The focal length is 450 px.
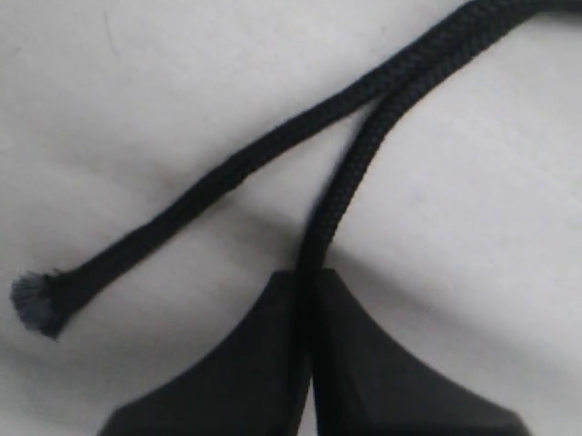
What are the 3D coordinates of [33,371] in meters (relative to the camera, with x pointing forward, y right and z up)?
(0.122, -0.069, -0.046)

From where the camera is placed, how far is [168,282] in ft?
0.389

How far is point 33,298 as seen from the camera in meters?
0.116

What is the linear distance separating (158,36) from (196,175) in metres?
0.034

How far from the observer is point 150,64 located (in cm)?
10.9

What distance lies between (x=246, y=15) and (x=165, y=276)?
69 mm

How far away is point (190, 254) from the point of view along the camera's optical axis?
0.117m

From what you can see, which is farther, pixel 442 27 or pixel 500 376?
pixel 500 376

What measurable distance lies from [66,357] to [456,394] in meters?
0.104

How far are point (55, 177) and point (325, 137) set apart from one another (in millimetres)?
68

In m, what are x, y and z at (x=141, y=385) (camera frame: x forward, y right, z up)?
(0.124, -0.041, -0.051)

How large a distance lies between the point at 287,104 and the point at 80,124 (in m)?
0.051

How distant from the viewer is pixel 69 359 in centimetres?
12.2

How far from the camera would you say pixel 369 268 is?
118 mm

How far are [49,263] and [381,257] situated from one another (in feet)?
0.282

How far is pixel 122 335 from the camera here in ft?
0.396

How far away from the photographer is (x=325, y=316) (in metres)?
0.091

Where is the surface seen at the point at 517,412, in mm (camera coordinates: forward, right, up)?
(128, 64, -60)

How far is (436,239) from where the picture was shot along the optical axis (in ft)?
0.387
